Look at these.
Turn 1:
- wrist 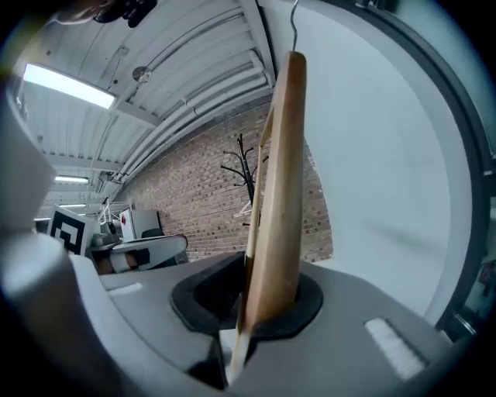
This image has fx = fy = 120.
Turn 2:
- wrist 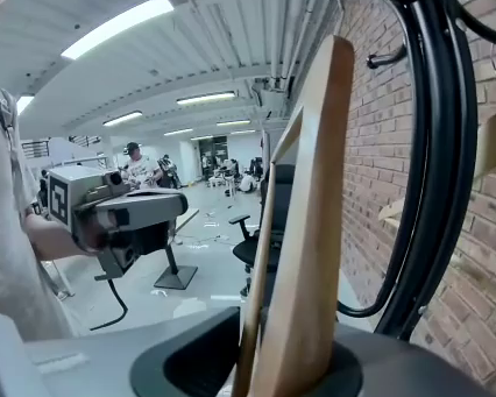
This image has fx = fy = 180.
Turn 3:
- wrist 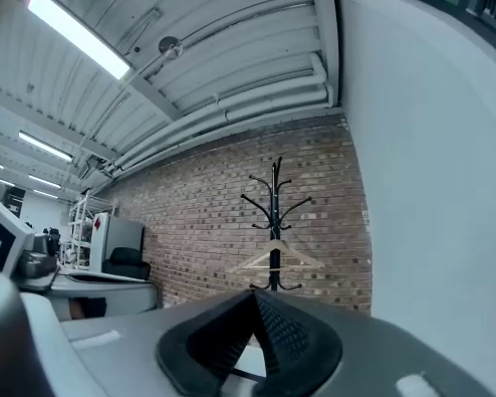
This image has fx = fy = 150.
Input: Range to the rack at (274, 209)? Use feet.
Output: 2.6 feet
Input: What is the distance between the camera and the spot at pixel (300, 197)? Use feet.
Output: 3.8 feet
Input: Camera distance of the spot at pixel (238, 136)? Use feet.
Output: 5.4 feet
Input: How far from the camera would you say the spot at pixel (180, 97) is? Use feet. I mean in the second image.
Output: 11.4 feet
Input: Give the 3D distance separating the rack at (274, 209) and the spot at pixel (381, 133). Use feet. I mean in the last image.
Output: 2.4 feet
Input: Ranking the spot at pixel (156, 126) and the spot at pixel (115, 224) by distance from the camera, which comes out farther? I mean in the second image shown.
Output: The spot at pixel (156, 126)
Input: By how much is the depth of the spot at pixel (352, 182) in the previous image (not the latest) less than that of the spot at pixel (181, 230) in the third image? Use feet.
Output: 1.7 feet
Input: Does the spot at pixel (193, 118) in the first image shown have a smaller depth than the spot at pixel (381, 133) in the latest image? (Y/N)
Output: N
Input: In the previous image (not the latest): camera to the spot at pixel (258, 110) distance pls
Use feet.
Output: 13.3 feet
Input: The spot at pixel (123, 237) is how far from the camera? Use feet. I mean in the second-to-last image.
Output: 0.6 feet
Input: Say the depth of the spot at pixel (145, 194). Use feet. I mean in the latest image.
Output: 7.0 feet
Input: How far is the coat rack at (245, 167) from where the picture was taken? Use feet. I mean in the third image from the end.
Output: 2.9 feet
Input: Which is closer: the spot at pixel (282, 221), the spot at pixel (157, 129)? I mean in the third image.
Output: The spot at pixel (282, 221)
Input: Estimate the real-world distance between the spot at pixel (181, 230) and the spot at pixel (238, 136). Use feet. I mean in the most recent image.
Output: 4.0 feet
